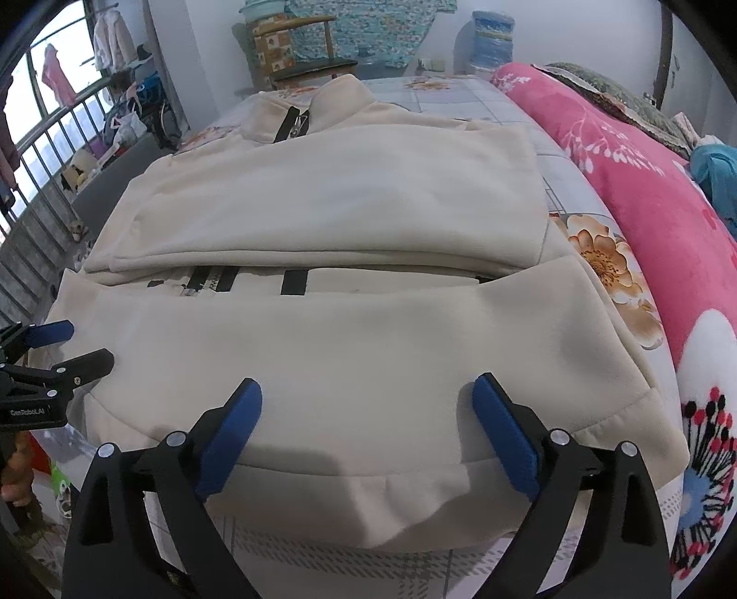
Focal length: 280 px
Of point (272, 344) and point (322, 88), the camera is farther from point (322, 88).
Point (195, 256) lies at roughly 165 millimetres from the camera.
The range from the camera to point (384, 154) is 203 millimetres.
